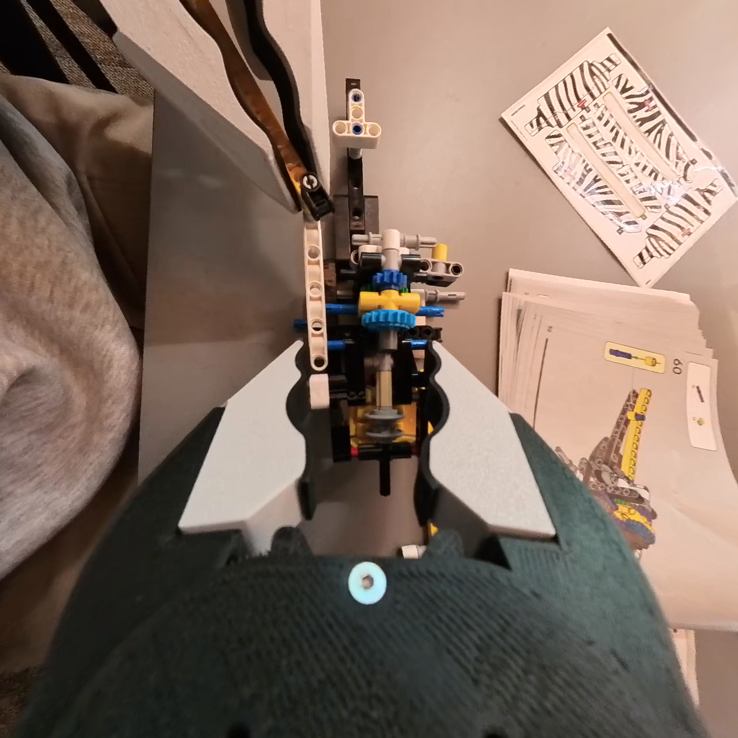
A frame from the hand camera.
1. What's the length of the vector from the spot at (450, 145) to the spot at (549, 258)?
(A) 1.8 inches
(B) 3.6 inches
(B)
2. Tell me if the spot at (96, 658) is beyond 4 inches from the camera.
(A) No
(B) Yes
(A)
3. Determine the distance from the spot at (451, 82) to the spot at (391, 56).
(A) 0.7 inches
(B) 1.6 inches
(B)
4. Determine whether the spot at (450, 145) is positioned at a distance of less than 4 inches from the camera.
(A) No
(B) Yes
(A)
